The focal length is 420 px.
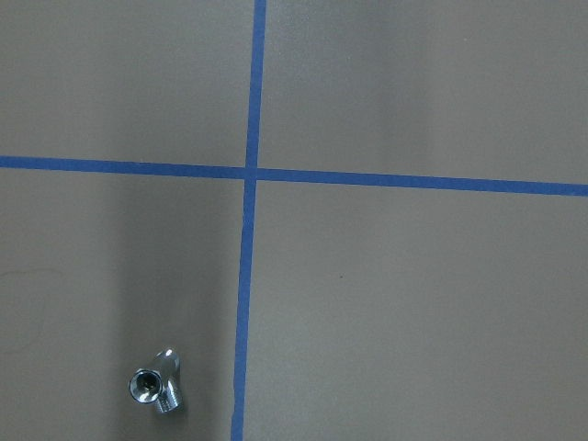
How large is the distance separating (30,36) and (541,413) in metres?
0.55

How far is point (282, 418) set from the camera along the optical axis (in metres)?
0.36

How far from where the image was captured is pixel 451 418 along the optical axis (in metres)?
0.36

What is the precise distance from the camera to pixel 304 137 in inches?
14.37

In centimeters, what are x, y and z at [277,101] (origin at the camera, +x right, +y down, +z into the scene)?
(-1.5, -10.1, 36.5)

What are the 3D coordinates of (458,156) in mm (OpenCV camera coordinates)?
(142, -54, 367)

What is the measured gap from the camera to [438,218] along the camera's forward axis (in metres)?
0.37

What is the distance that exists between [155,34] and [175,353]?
274 mm

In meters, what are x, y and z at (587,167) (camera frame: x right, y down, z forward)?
(0.256, -0.045, 0.368)

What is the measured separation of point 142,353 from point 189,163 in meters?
0.17

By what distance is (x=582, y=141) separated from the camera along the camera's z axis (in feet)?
1.21

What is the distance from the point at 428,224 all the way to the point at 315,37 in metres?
0.19

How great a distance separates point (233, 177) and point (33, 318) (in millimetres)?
209

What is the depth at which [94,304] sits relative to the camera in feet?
1.19

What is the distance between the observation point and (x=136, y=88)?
1.192ft

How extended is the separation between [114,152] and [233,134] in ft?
0.34

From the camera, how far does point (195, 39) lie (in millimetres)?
364

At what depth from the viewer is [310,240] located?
365 mm
